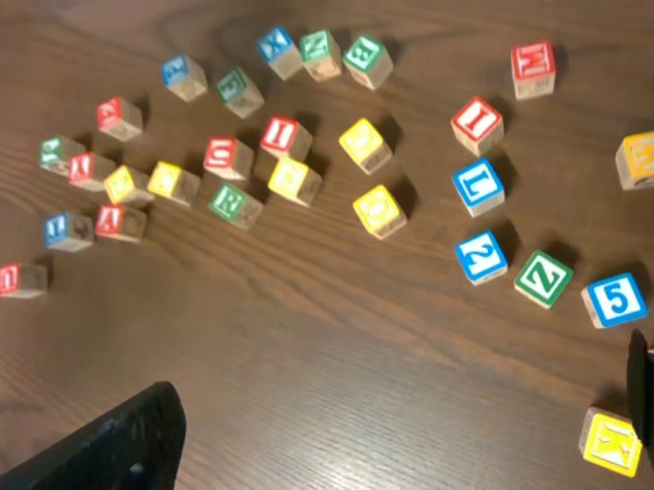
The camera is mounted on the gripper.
Image-space vertical direction needed to move the yellow block near <615, 447> onto the green block near <545, 276>: up or down? Answer: up
Left or right: which lateral move takes the gripper away from the yellow block near <615, 447>? Answer: left
From the wrist camera's view, toward which side should the green block near <545, 276> be moved to get in line with the gripper? Answer: left
